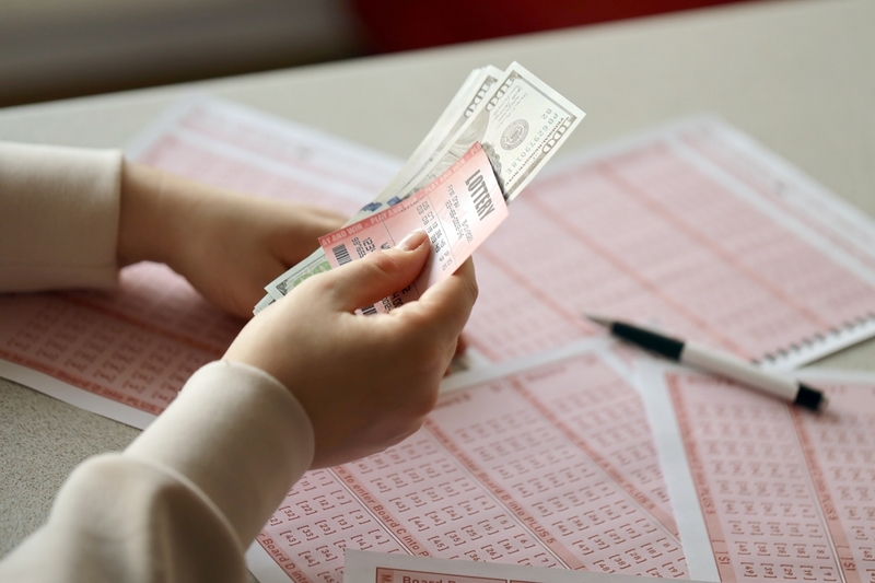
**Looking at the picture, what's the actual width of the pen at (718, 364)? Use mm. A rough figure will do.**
11mm

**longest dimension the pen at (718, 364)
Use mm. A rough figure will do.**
125mm

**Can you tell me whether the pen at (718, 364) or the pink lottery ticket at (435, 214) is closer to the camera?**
the pink lottery ticket

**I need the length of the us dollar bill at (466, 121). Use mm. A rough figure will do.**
154mm

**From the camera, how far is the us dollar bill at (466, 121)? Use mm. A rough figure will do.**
549mm

